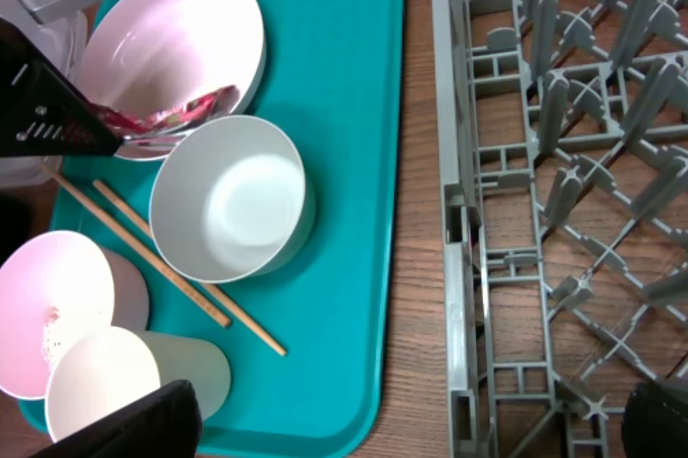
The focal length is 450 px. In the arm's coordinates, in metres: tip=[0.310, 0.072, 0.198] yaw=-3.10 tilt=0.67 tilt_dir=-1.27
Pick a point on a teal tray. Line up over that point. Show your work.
Teal tray: at (296, 416)
Going straight down, the gripper lands at: (457, 372)
Error right in the picture ≈ -0.123 m
Error up in the picture ≈ -0.039 m
Picture right, in the arm's axes = (cos(yaw), sin(yaw)) = (cos(-3.10), sin(-3.10)) = (-0.999, -0.042)
Picture up, in the arm's axes = (-sin(yaw), cos(yaw)) = (0.042, -0.999)
Move = error right × picture right + error up × picture up = -0.123 × (-0.999, -0.042) + (-0.039) × (0.042, -0.999) = (0.121, 0.044) m
New position = tip + move = (0.310, 0.072) + (0.121, 0.044) = (0.431, 0.116) m
Length of the move = √(0.121² + 0.044²) = 0.129 m
Lined up before the move (within 0.02 m)? 0.129 ≥ 0.02, so no
